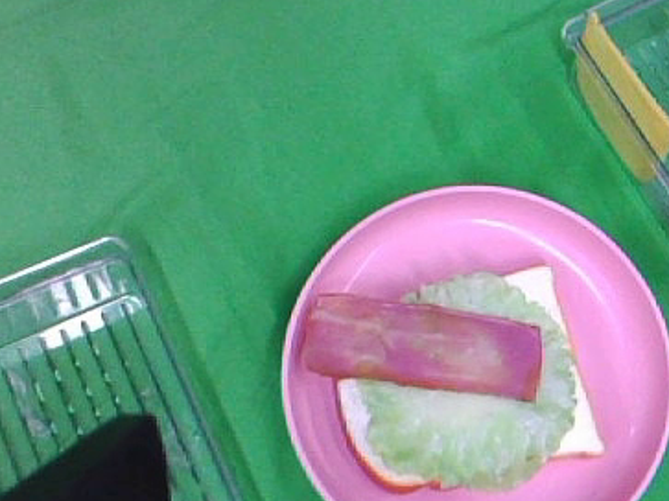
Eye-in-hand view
Aligning the TCP with the pink plate at (x=432, y=236) requires a shift to the left.
Lining my fingers up with the reddish bacon strip at (x=358, y=337) takes a sideways move of 5.3 centimeters left.
